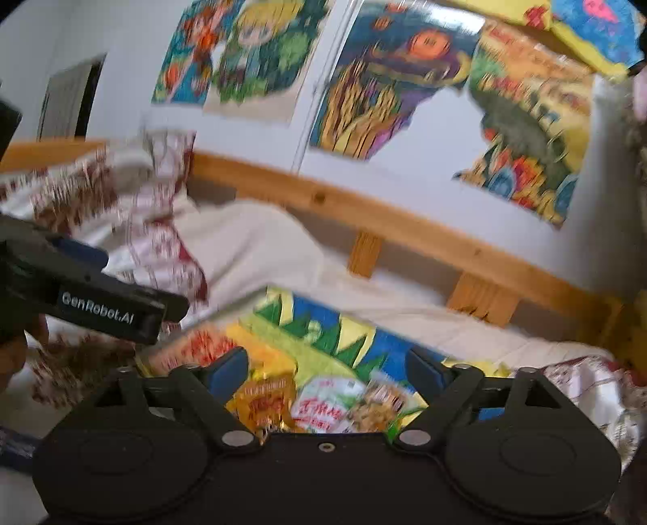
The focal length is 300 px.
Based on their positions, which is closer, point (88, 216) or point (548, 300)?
point (88, 216)

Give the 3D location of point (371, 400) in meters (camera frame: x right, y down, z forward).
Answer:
(0.040, 0.107, 0.253)

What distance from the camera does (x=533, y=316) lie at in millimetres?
447

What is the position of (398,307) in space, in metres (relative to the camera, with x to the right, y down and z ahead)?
(0.107, 0.042, 0.446)

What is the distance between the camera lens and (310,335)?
1.312ft

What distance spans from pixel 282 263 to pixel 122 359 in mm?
282

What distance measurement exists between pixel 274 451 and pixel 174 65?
3.160ft

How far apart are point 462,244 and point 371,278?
17.4 cm

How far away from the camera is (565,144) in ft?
1.285

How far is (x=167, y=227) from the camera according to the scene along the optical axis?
0.408 m

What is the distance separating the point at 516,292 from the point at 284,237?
405mm

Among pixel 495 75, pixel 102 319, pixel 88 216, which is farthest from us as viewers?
pixel 495 75

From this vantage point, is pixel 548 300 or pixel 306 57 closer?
pixel 548 300

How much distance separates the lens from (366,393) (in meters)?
0.261

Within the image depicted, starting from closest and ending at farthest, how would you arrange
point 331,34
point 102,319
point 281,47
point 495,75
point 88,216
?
1. point 102,319
2. point 88,216
3. point 495,75
4. point 331,34
5. point 281,47

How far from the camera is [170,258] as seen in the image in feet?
1.298

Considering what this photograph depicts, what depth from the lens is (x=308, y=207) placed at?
530 mm

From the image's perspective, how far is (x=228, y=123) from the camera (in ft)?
2.002

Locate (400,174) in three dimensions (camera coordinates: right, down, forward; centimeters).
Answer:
(13.6, -19.4, 52.6)

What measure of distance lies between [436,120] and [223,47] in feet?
1.822

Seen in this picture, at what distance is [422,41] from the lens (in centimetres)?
43.3

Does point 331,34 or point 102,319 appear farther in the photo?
point 331,34

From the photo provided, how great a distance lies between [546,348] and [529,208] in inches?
10.04
